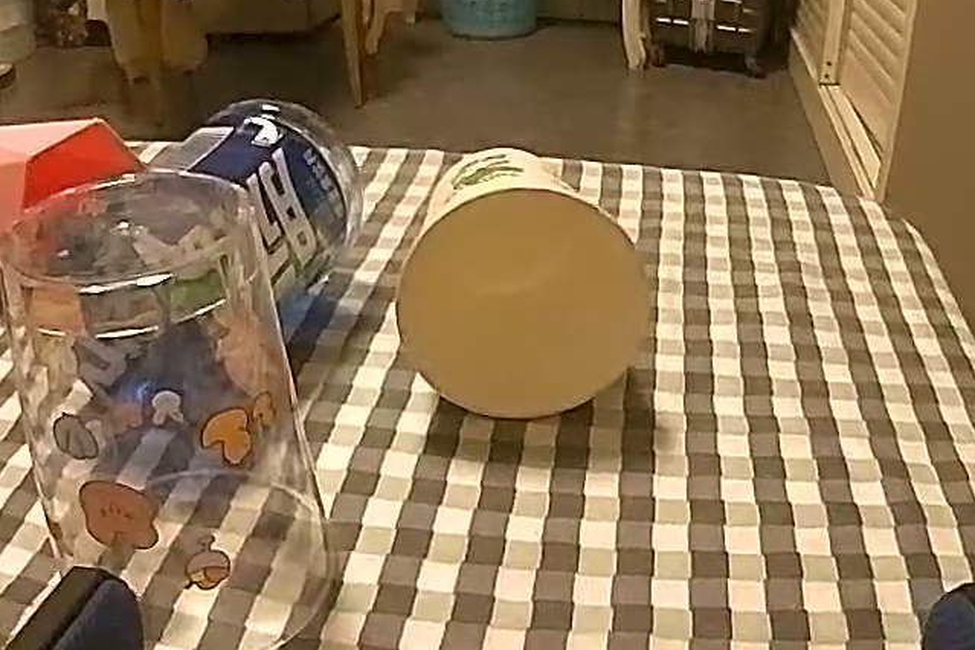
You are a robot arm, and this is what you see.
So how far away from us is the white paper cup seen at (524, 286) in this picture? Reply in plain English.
Maybe 10.3 inches.
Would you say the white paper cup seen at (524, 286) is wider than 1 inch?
Yes.
